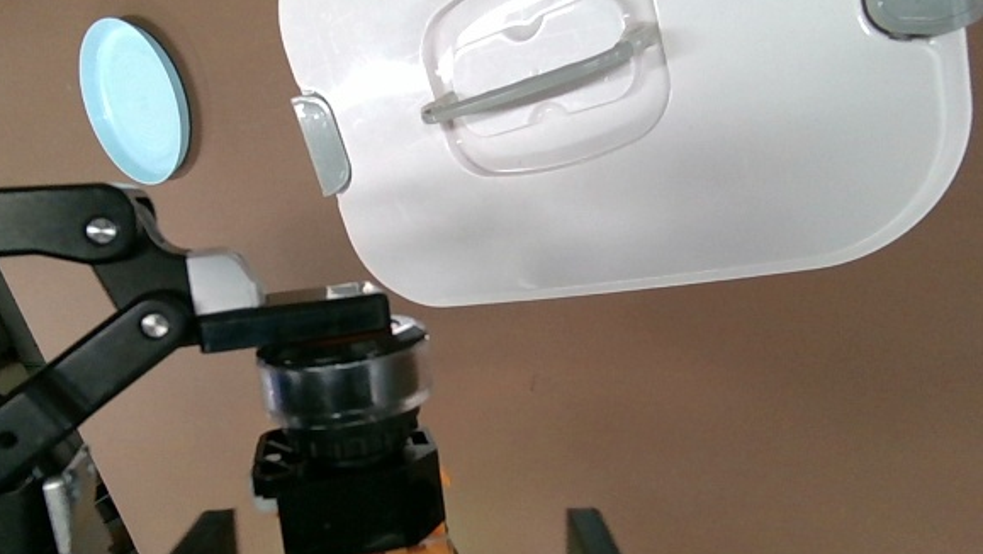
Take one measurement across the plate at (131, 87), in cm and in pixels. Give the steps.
Real span ~ 18.3 cm
Edges: (107, 19), (161, 180)
Span in the image = sqrt((161 - 107)**2 + (180 - 19)**2) = 170 px
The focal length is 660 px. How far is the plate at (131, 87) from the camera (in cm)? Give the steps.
Depth = focal length * real span / span in the image = 660 * 18.3 / 170 = 71.0 cm
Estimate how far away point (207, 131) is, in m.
0.721
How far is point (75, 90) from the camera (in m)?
0.841
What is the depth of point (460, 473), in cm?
69.6
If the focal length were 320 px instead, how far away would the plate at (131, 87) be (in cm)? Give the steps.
Depth = focal length * real span / span in the image = 320 * 18.3 / 170 = 34.4 cm
